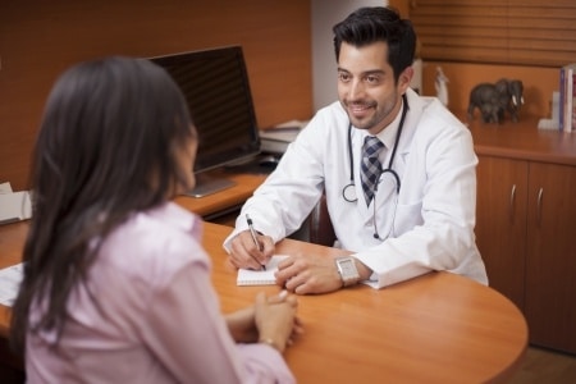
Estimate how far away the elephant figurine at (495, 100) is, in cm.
349.8
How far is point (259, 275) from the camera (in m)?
1.987
